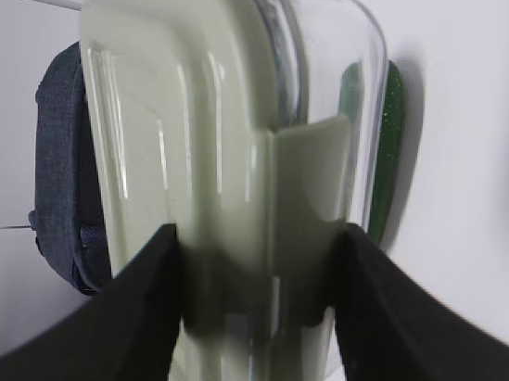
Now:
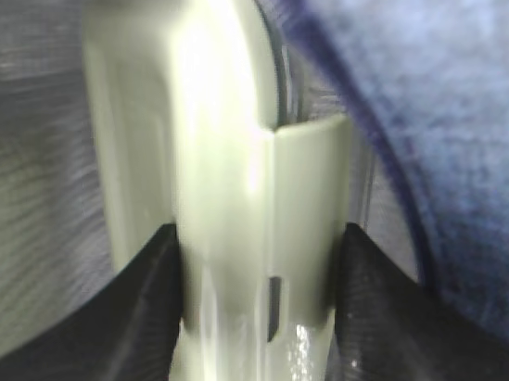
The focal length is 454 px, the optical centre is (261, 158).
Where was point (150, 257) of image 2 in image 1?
on the gripper
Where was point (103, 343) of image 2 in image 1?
on the gripper
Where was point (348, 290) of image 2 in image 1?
on the gripper
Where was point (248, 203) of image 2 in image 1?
moved
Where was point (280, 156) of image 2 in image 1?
moved
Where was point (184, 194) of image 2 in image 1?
moved
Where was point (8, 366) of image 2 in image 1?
on the gripper
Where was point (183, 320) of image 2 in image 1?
moved
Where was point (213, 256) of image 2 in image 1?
moved
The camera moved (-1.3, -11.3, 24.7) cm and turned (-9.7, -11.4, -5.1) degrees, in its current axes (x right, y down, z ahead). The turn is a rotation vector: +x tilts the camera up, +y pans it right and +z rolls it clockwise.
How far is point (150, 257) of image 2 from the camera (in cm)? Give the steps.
Match in image 1: it moves with the camera, so can't triangulate
Estimated depth ≈ 9.6 cm
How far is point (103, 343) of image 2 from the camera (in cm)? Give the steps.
Match in image 1: it moves with the camera, so can't triangulate
Estimated depth ≈ 6.8 cm
